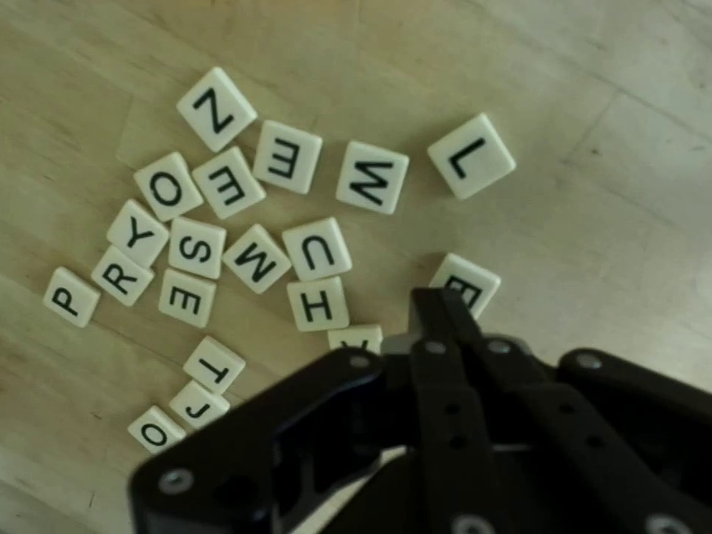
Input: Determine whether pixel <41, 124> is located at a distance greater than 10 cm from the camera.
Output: Yep
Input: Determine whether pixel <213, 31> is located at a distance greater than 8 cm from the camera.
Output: Yep
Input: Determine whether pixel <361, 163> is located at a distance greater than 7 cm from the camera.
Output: Yep
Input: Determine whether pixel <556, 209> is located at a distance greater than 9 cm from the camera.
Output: Yep
